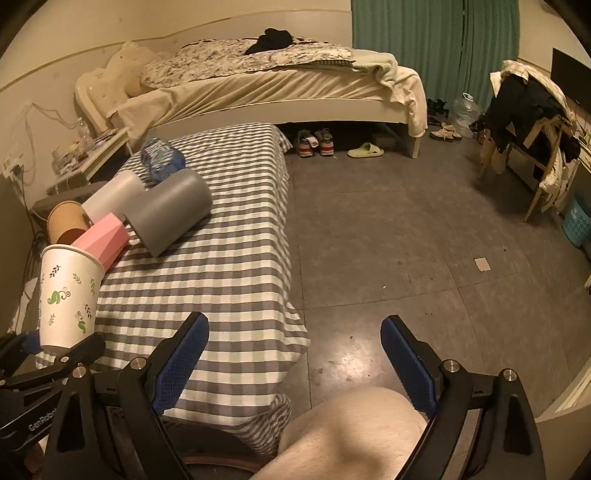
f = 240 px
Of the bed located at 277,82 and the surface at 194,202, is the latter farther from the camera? No
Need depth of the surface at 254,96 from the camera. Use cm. 108.8
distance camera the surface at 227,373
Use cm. 16.3
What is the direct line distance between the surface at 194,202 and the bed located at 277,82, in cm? 111.8
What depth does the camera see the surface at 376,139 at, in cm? 144.1
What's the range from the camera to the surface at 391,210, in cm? 104.0
